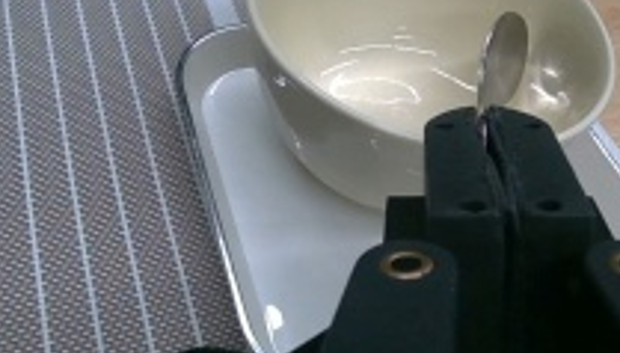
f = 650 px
The camera is separated from pixel (256, 197) by 23.1 centimeters.
Pixel (473, 28) sits 25.3 centimeters from the camera.
Pixel (13, 111) has a depth from the camera of 24.4 centimeters.
The depth of pixel (43, 223) is 21.9 centimeters.
